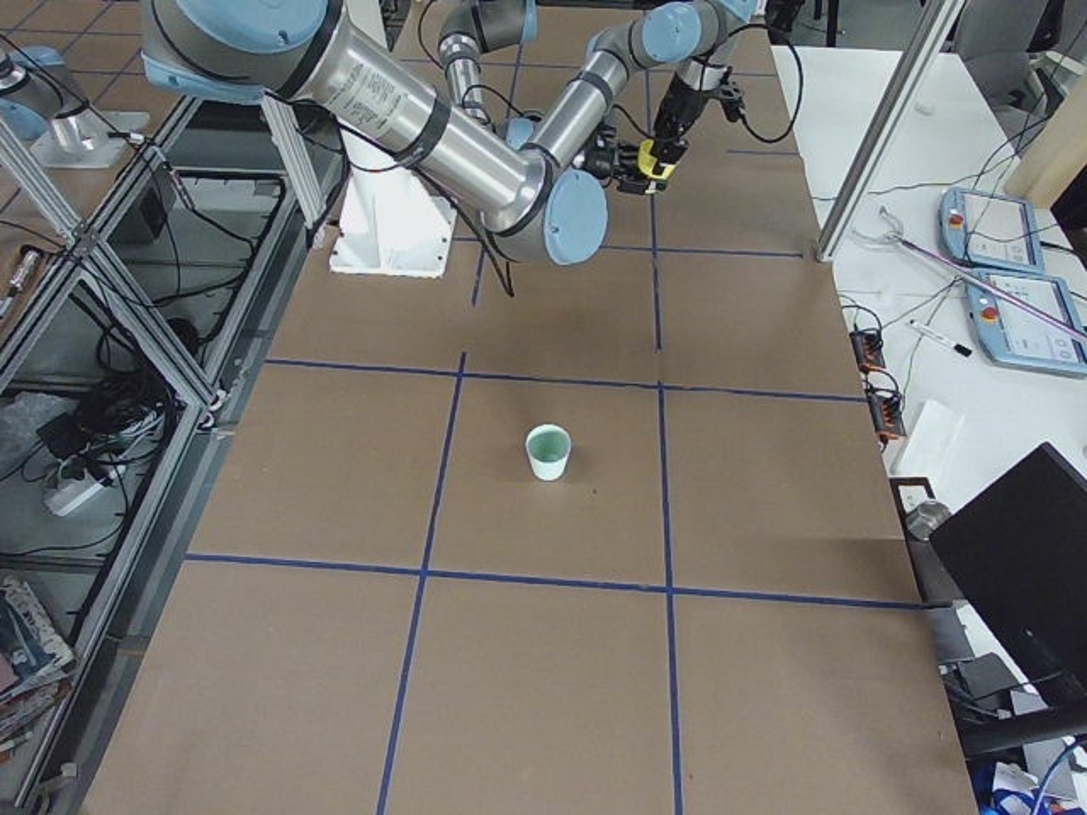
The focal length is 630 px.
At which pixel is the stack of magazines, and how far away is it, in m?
(34, 659), 1.518 m
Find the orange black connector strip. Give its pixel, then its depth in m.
(885, 408), 1.281 m
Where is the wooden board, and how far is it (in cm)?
(1055, 157), 159.9 cm
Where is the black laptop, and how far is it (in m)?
(1016, 552), 0.828 m
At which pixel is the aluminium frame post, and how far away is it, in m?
(919, 61), 1.056 m
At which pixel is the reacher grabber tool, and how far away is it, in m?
(974, 277), 1.518 m
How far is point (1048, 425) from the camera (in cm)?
131.2
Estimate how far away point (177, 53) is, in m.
0.616
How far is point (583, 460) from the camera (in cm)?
114.2
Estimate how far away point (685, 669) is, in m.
0.937
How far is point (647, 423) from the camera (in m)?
1.189
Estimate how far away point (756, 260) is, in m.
1.446
